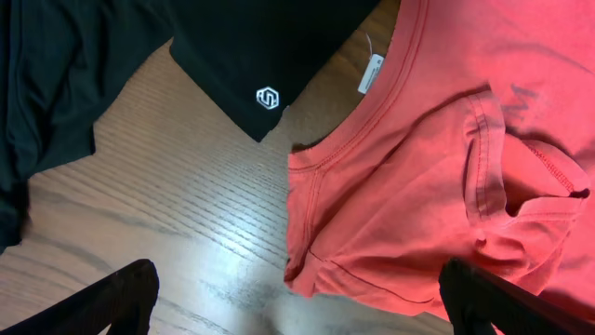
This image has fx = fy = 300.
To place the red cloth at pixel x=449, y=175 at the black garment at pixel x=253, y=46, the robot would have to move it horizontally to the left in the image.
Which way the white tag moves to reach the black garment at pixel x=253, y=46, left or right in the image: left.
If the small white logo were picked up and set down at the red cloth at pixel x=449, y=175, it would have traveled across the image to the right.
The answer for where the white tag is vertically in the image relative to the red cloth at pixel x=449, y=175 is up.
